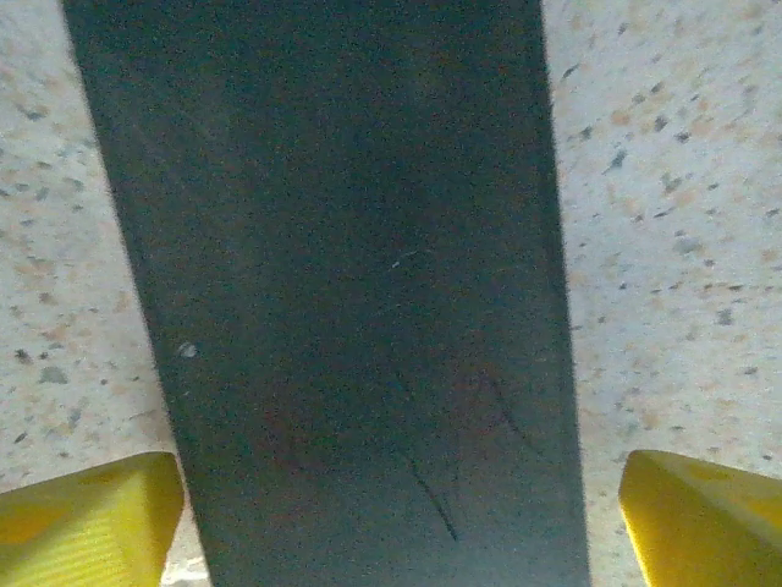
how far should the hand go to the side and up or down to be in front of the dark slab 12 millimetres to the left / 55 millimetres up.
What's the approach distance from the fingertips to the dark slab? Roughly 17 millimetres.
